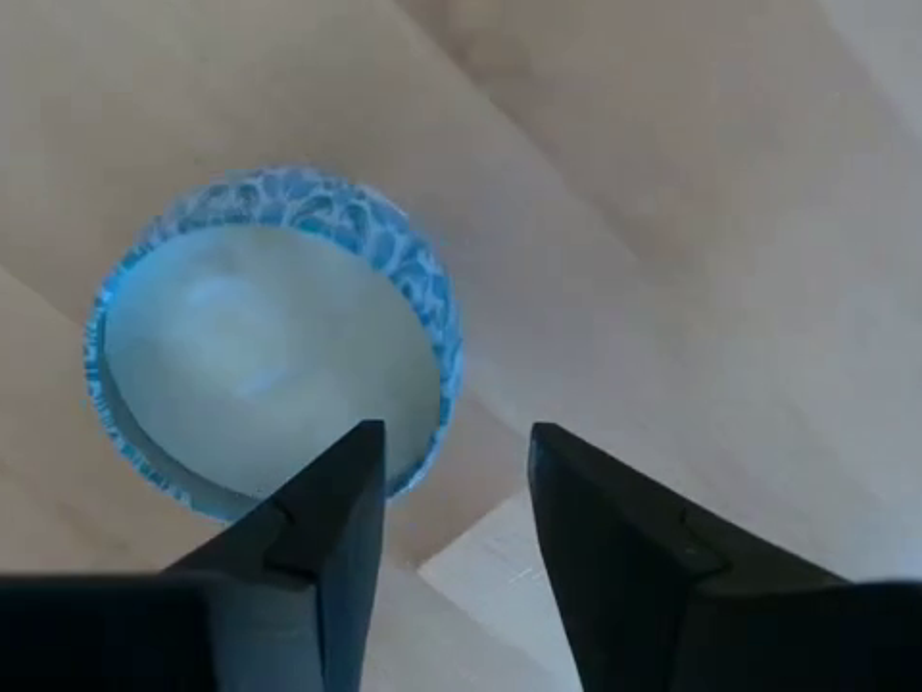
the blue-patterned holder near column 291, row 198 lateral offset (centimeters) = left by 2.7
